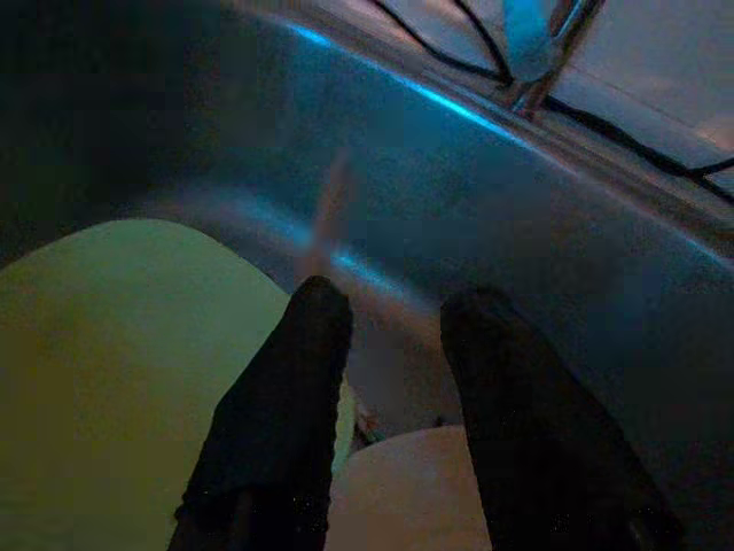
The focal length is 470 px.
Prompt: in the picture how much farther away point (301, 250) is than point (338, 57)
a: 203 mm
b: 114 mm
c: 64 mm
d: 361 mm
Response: c

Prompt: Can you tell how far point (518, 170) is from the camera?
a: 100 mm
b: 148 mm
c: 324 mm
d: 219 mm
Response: c

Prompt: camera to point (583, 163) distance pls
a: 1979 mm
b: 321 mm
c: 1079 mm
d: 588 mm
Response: b

